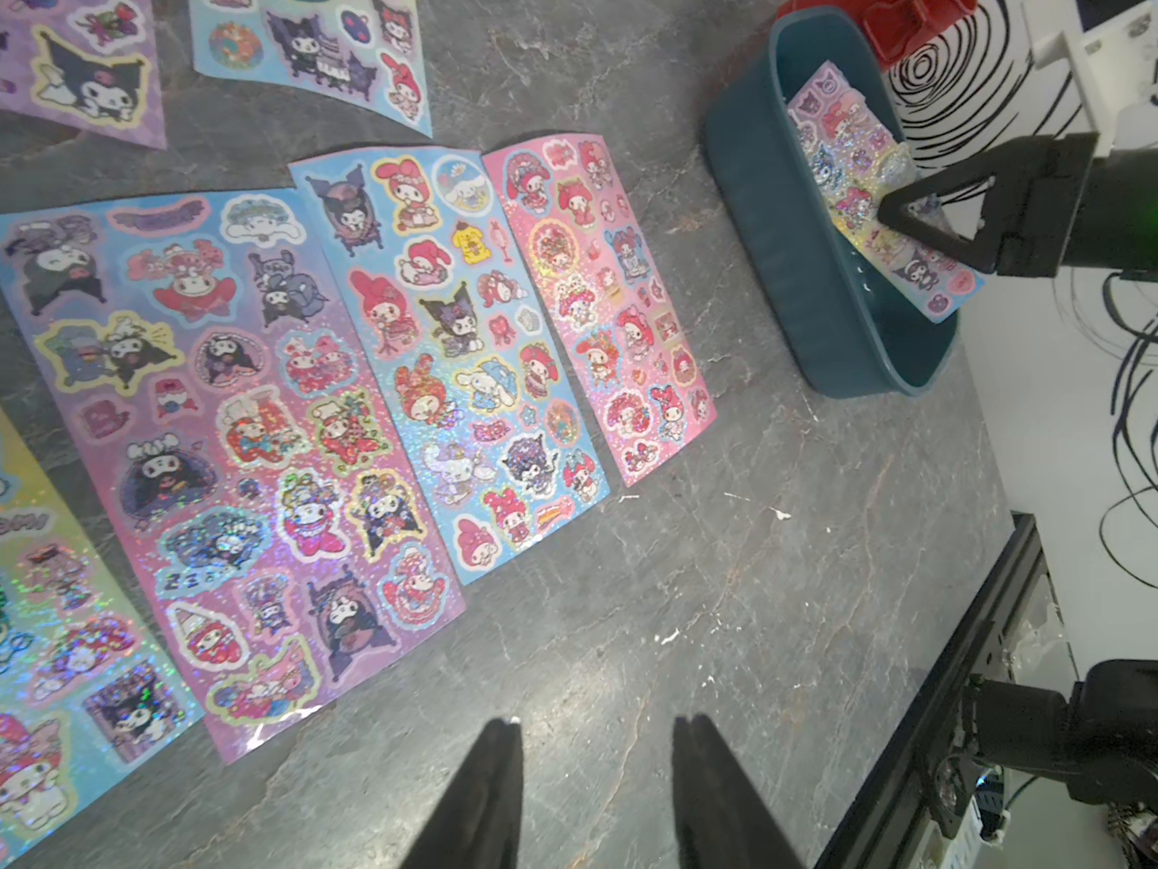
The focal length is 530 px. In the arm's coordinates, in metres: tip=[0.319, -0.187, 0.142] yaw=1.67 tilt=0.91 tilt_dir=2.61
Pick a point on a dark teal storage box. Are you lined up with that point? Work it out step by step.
Dark teal storage box: pixel (867, 347)
Where the gripper would land if it went straight down: (382, 649)
Offset right in the picture ≈ 0.276 m
Offset up in the picture ≈ 0.158 m
Picture right, in the arm's axes = (cos(yaw), sin(yaw)) = (cos(1.67), sin(1.67)) = (-0.099, 0.995)
Picture up, in the arm's axes = (-sin(yaw), cos(yaw)) = (-0.995, -0.099)
Move = offset right × picture right + offset up × picture up = 0.276 × (-0.099, 0.995) + 0.158 × (-0.995, -0.099) = (-0.185, 0.259) m
Target = tip + move = (0.319, -0.187) + (-0.185, 0.259) = (0.134, 0.072) m
Distance to move = √((-0.185)² + 0.259²) = 0.318 m
Lined up (within 0.02 m)? 0.318 ≥ 0.02, so no
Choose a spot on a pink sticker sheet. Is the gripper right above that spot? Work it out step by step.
Pink sticker sheet: pixel (577, 231)
Where the gripper would land if it went straight down: (382, 649)
Offset right in the picture ≈ 0.081 m
Offset up in the picture ≈ 0.189 m
Picture right, in the arm's axes = (cos(yaw), sin(yaw)) = (cos(1.67), sin(1.67)) = (-0.099, 0.995)
Picture up, in the arm's axes = (-sin(yaw), cos(yaw)) = (-0.995, -0.099)
Move = offset right × picture right + offset up × picture up = 0.081 × (-0.099, 0.995) + 0.189 × (-0.995, -0.099) = (-0.196, 0.062) m
Target = tip + move = (0.319, -0.187) + (-0.196, 0.062) = (0.123, -0.125) m
Distance to move = √((-0.196)² + 0.062²) = 0.206 m
Lined up (within 0.02 m)? 0.206 ≥ 0.02, so no
